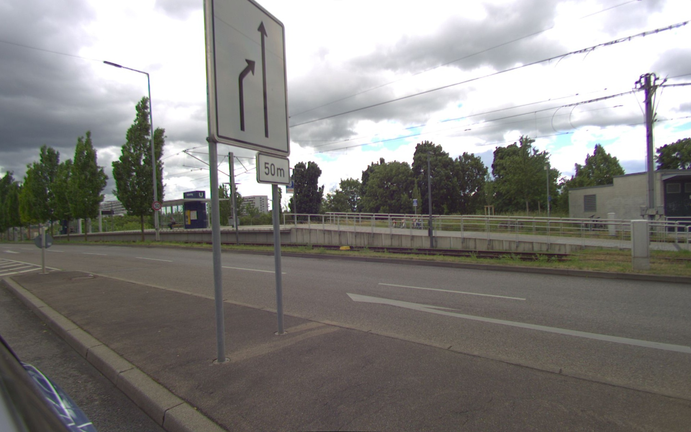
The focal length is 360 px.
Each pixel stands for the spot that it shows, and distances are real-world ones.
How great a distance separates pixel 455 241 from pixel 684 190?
1672 cm

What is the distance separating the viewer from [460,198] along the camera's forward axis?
45205 mm

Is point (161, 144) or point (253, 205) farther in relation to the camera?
point (253, 205)

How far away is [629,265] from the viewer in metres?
9.37

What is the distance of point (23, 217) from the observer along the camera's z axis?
45793 mm

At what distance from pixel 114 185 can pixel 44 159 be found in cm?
2166

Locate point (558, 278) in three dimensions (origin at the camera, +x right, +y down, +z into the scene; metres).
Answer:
(5.07, 1.43, 8.35)

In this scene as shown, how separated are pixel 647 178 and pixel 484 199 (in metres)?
18.6

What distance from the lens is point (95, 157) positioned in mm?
33313

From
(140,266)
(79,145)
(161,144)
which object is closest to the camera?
(140,266)

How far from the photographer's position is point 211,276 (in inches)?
387

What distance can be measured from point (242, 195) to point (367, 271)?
4679 cm

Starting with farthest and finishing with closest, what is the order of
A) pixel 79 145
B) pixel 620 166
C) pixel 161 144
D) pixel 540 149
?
1. pixel 620 166
2. pixel 79 145
3. pixel 540 149
4. pixel 161 144

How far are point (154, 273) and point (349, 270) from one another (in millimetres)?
5953

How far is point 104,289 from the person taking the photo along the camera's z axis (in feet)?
24.3

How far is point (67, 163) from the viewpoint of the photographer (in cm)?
3630

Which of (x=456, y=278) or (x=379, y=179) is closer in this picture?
(x=456, y=278)

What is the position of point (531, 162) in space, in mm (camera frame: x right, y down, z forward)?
(16574, -4362, 31165)

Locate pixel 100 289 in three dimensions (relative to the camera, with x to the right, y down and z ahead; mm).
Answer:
(-4905, 1500, 7358)

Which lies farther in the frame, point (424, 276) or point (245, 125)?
point (424, 276)

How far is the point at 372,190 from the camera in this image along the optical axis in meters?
44.3

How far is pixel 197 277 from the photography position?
32.0ft

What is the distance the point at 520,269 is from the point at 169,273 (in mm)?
9958
